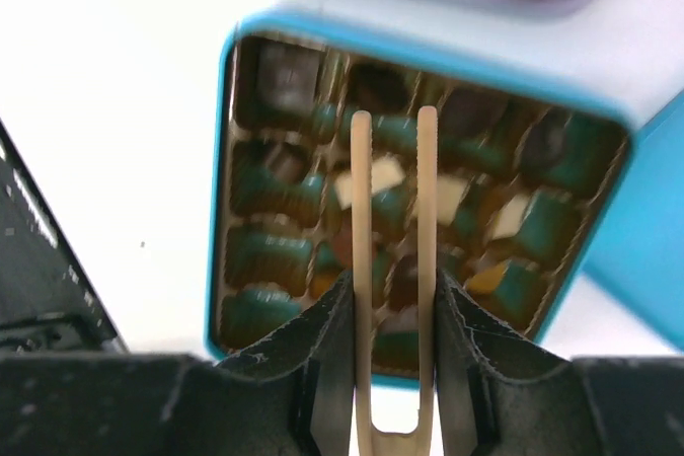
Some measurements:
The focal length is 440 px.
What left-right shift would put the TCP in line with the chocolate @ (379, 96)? 0.7 centimeters to the left.
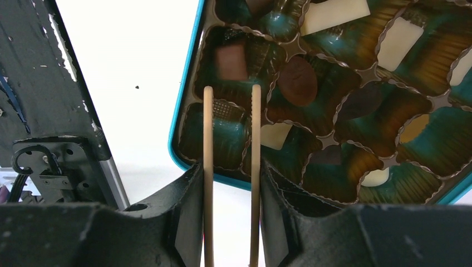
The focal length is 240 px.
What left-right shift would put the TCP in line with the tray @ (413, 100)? 10.6 centimeters to the right.
